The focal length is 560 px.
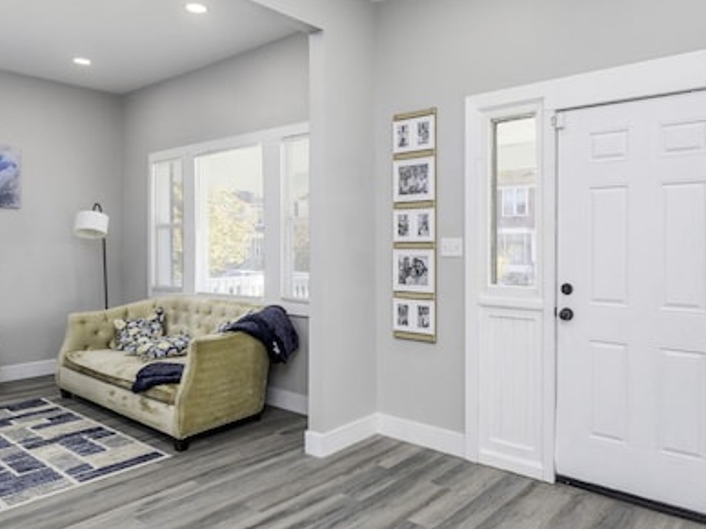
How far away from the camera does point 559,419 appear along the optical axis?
306 centimetres

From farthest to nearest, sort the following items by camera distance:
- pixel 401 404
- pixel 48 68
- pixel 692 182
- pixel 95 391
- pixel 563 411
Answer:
pixel 48 68
pixel 95 391
pixel 401 404
pixel 563 411
pixel 692 182

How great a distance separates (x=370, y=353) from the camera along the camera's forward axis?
392cm

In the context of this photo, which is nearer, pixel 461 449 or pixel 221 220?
pixel 461 449

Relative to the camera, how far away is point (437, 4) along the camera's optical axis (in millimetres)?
3511

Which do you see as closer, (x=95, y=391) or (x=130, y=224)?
(x=95, y=391)

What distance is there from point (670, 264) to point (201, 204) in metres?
4.27

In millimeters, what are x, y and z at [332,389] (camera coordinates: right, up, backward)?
(-125, -811, -3678)

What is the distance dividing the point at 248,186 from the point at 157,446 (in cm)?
231

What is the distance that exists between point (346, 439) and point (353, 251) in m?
1.24

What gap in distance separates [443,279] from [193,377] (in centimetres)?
177

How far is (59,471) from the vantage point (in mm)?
3534

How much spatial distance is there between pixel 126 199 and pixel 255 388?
3414mm

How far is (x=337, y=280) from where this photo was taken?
3.69 m

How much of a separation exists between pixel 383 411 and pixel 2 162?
4557 millimetres

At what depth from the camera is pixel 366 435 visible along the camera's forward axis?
388 cm

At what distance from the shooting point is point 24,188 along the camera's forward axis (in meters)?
5.95

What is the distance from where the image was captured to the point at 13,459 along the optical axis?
3762 mm

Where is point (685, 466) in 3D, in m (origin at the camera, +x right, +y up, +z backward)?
(1.62, -0.99, -2.63)

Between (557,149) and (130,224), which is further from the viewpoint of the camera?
(130,224)

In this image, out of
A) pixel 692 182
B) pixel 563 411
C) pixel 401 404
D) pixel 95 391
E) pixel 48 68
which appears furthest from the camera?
pixel 48 68

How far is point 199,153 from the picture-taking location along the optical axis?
5.51 meters

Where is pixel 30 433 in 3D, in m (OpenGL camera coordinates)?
(-2.28, -1.20, -4.24)
